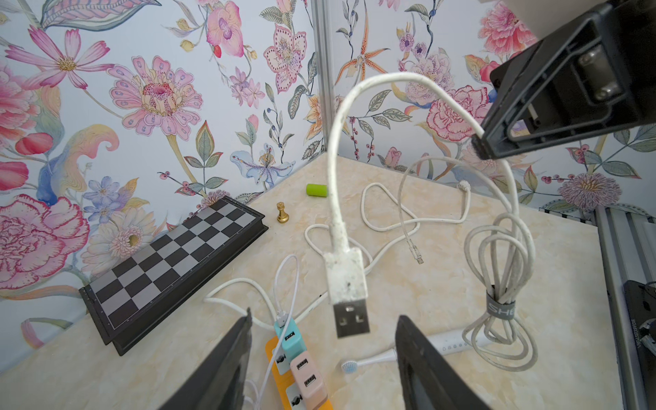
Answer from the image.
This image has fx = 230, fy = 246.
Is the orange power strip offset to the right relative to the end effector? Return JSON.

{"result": false}

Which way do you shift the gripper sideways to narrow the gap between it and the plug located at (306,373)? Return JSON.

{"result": "left"}

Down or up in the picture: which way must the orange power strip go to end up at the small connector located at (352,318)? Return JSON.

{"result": "up"}

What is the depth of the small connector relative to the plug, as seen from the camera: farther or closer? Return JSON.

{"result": "closer"}

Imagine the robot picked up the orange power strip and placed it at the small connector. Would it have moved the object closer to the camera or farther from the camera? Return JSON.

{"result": "closer"}

